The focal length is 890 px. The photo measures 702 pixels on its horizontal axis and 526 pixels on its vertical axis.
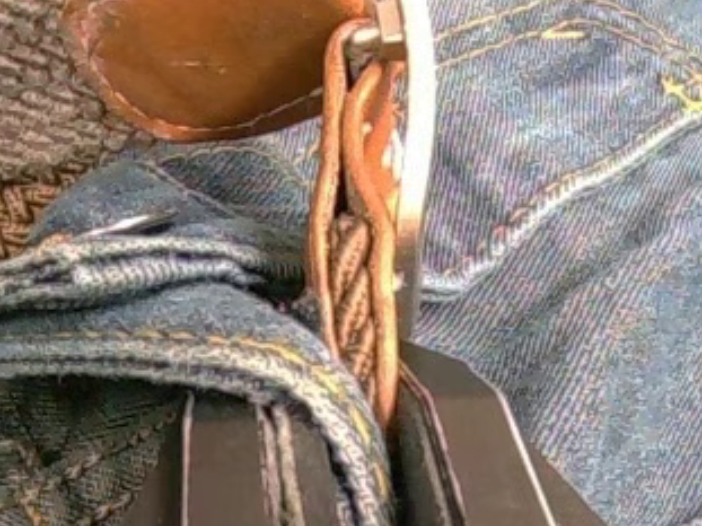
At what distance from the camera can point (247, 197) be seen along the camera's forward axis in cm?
13.8

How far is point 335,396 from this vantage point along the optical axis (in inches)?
2.84

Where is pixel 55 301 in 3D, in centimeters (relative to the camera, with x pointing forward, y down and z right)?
(8.5, 0.4, -2.9)

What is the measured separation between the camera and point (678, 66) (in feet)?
0.609

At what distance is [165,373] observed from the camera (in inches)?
2.99

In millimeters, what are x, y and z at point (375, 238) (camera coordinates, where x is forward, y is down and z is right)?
(84, -2, 2)

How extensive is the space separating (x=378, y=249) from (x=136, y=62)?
0.046 meters

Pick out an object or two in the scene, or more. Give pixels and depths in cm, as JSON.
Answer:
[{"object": "buckle", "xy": [393, 25], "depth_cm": 9.0}, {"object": "denim shorts", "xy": [192, 353], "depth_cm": 7.5}]

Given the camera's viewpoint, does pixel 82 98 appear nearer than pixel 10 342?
No

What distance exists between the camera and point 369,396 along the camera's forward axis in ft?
0.255

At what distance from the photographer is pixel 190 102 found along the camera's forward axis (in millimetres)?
115

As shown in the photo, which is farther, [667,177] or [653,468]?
[667,177]

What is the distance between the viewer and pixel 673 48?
0.190 meters

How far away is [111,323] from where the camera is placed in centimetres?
8.1

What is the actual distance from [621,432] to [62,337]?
0.076 metres

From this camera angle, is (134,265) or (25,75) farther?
(25,75)

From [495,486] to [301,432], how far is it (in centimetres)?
1.6
